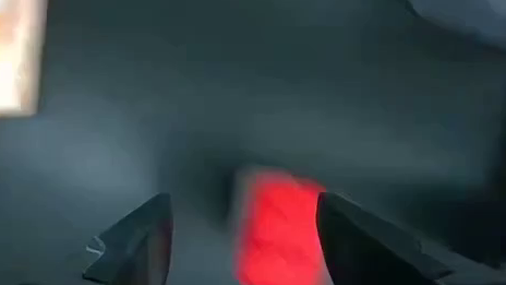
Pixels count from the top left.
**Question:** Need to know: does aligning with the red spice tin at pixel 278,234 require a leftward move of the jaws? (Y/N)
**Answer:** N

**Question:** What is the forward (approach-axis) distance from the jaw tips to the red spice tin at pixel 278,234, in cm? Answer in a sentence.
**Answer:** To be level with the red spice tin at pixel 278,234, the gripper must still advance 7.9 centimeters.

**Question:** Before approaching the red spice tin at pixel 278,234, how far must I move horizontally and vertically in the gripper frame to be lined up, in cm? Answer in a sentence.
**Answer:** Aligning the claw with the red spice tin at pixel 278,234 in the gripper frame takes 2.4 centimeters to the right and 6.1 centimeters down.

